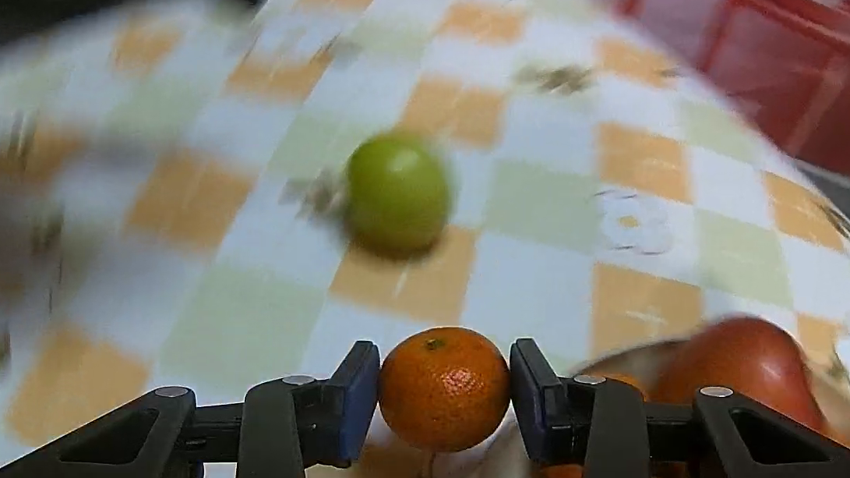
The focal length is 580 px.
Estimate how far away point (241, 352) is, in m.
0.211
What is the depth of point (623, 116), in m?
0.338
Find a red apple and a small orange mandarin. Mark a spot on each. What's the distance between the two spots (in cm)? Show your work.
Red apple: at (737, 368), depth ≈ 15.9 cm
Small orange mandarin: at (445, 401), depth ≈ 12.3 cm
Offset across the image ≈ 9.0 cm
Depth offset = 15.9 - 12.3 = 3.6 cm
Distance = sqrt(offset across the image^2 + depth offset^2) = sqrt(9.0^2 + 3.6^2) = 9.7 cm
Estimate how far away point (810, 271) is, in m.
0.270
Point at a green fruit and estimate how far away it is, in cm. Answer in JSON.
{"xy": [400, 194], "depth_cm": 22.9}
